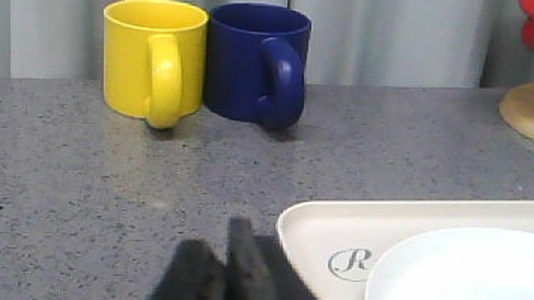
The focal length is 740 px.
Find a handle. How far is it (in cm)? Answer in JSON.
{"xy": [280, 107], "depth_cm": 58.1}
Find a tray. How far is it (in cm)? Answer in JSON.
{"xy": [334, 238], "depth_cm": 47.3}
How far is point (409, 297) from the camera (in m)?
0.419
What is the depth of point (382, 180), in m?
0.553
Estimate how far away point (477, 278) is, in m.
0.442
